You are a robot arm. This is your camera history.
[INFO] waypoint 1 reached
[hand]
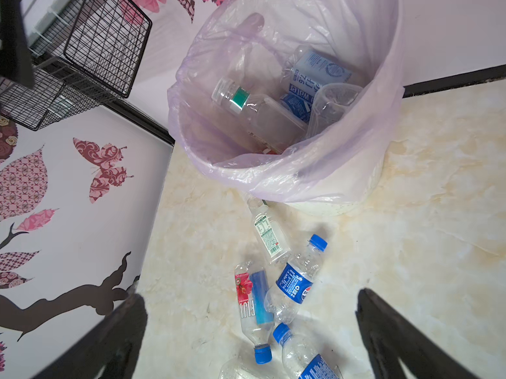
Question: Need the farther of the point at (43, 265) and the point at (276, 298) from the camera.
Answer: the point at (43, 265)

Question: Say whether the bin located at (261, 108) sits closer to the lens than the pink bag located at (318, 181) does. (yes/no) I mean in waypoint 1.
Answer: no

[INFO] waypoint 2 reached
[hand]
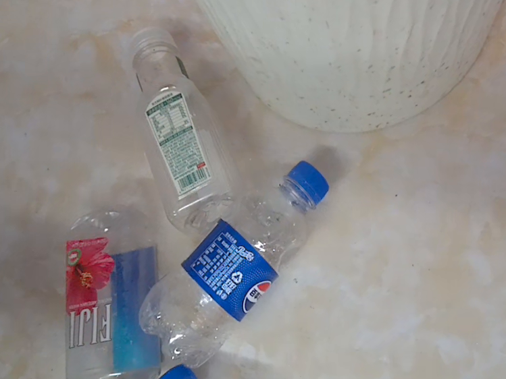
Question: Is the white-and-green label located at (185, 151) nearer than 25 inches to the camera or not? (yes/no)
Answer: yes

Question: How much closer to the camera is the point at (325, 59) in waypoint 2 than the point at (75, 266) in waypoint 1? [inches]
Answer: 12.8 inches

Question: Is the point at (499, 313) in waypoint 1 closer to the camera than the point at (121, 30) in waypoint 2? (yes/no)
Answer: yes

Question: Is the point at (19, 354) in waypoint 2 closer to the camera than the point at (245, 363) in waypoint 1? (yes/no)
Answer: yes

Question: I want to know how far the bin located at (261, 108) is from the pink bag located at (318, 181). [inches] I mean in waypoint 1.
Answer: 6.5 inches

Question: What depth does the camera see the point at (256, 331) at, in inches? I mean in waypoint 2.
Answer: 13.2 inches

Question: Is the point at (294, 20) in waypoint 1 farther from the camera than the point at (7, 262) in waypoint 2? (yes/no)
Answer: no

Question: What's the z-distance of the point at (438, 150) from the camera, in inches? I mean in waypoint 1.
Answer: 15.0 inches

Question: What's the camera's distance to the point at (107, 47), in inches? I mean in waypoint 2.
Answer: 18.1 inches

